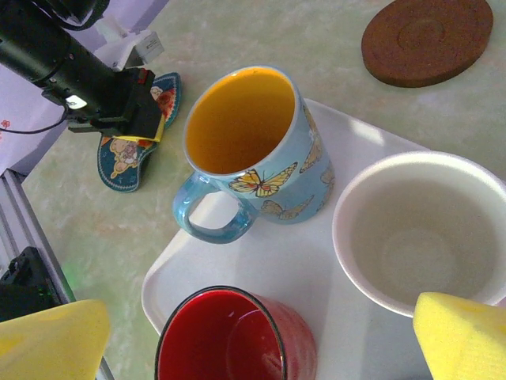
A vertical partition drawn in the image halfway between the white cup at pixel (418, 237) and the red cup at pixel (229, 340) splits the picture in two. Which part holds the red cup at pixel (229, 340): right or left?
left
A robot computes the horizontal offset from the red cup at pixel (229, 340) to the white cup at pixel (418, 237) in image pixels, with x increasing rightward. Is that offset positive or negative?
positive
